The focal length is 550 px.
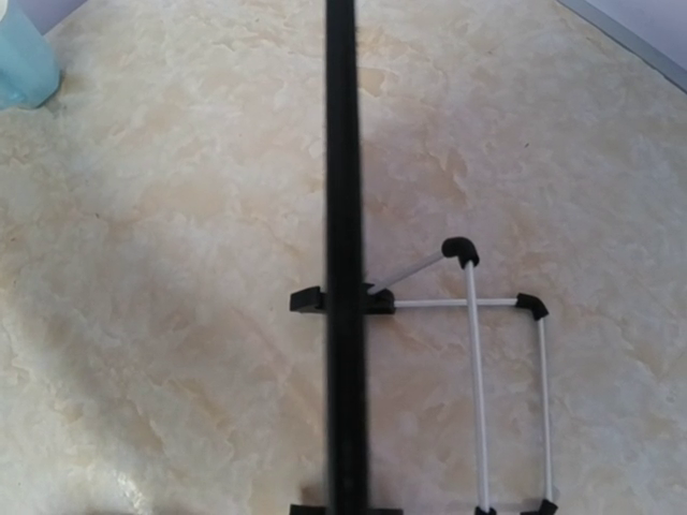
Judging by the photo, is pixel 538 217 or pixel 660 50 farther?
pixel 660 50

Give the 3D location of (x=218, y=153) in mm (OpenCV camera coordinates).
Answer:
(-103, -89, 461)

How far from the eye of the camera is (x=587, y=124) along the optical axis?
423 mm

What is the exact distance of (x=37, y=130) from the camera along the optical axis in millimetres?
505

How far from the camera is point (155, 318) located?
419mm

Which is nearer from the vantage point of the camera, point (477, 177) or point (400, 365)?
point (400, 365)

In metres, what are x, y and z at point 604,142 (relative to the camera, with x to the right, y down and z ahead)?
(0.218, -0.094, 0.416)

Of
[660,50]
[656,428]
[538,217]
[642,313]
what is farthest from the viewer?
[660,50]

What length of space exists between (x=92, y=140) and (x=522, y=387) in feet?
1.417

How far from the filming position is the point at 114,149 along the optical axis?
1.576 feet

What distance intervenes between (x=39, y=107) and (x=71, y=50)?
0.244 ft

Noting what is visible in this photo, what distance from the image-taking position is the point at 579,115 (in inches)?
16.82

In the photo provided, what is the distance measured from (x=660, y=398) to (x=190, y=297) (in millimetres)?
358

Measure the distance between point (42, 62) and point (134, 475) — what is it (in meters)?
0.393

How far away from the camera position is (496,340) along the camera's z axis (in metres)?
0.378

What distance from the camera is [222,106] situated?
47.8cm

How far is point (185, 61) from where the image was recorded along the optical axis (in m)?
0.504
